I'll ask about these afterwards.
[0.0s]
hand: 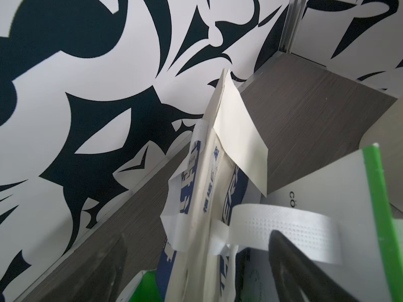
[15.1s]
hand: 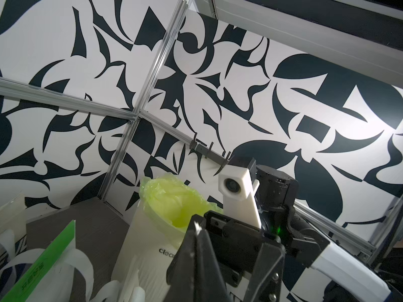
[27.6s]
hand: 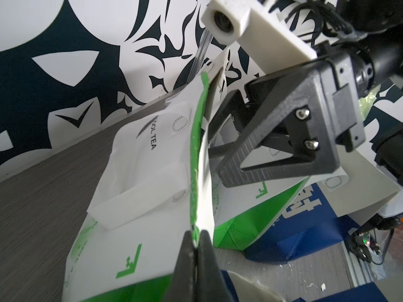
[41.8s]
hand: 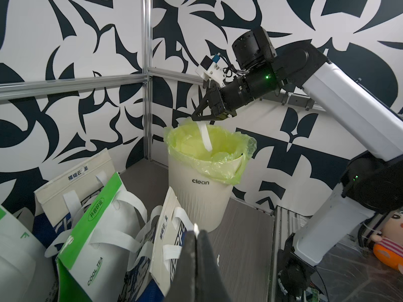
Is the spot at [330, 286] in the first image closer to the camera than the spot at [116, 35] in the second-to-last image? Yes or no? yes
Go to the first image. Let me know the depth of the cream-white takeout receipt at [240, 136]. 18.1 centimeters
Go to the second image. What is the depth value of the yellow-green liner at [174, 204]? 65.7 centimeters
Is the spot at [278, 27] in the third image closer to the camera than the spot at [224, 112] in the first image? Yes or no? yes
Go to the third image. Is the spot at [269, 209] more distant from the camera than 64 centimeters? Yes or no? no
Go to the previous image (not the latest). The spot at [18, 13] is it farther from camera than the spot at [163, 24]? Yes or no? no
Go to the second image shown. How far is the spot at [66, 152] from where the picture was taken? 58.2 centimeters
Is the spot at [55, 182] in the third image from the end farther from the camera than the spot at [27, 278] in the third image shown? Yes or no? yes
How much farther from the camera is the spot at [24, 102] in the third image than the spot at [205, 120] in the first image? 10.6 centimeters
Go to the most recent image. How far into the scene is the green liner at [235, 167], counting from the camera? 47.4 centimeters
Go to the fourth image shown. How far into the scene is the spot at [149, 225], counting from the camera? 41.1 centimeters
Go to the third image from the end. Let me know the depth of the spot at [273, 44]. 65.2 centimeters
